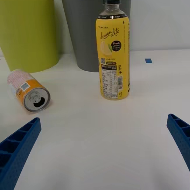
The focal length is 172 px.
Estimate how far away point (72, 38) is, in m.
0.48
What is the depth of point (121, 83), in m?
0.34
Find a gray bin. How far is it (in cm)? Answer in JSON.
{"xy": [85, 25], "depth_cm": 42.6}
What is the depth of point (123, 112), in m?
0.32
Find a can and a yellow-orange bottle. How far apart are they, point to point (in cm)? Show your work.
Can: at (29, 90), depth ≈ 31.9 cm
Yellow-orange bottle: at (112, 51), depth ≈ 30.7 cm
Difference across the image ≈ 17.1 cm
Depth difference = 31.9 − 30.7 = 1.2 cm
Total distance = √(difference across the image² + depth difference²) = √(17.1² + 1.2²) = 17.1 cm
